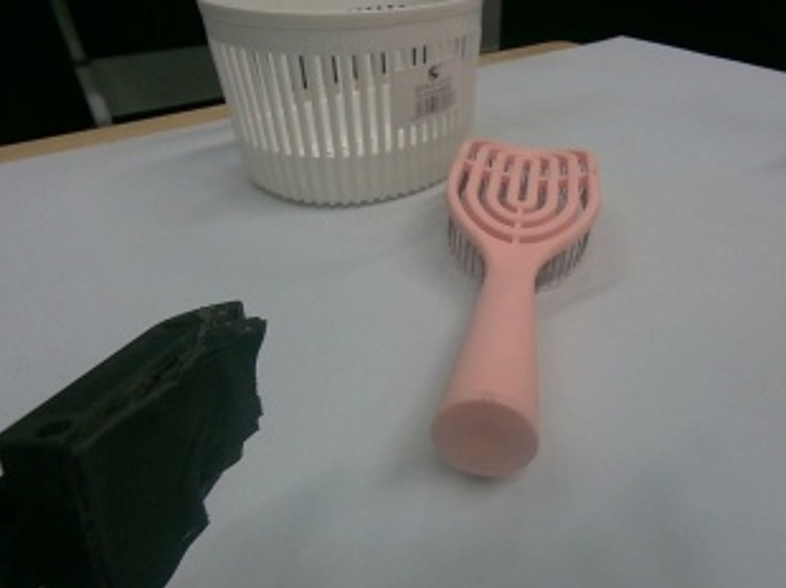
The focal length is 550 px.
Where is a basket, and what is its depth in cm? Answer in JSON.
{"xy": [346, 72], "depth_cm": 26.7}
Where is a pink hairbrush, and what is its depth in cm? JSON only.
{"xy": [521, 193], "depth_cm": 26.9}
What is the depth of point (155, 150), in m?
0.377
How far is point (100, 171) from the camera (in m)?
0.348
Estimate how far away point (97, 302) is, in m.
0.241
